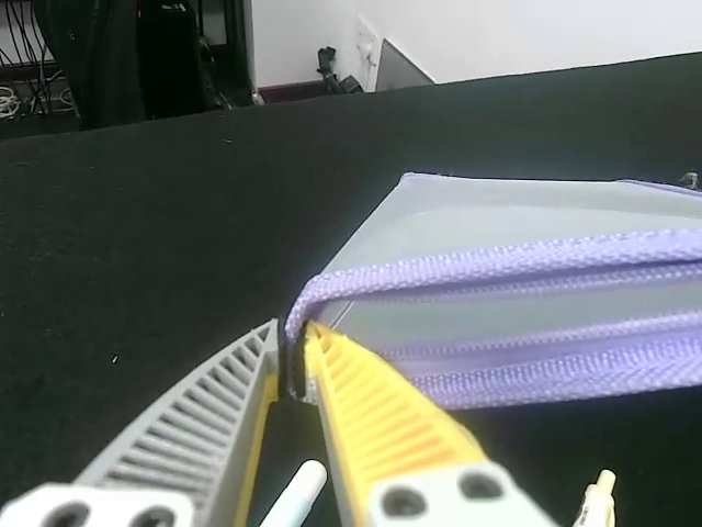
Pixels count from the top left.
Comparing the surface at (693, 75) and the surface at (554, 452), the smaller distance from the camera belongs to the surface at (554, 452).
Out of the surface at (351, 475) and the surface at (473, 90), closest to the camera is the surface at (351, 475).
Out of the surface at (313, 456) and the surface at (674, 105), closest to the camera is the surface at (313, 456).
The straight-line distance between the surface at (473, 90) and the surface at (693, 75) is twenty-four centimetres.
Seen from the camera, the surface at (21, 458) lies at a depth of twenty centimetres.
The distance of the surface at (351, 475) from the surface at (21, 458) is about eighteen centimetres.
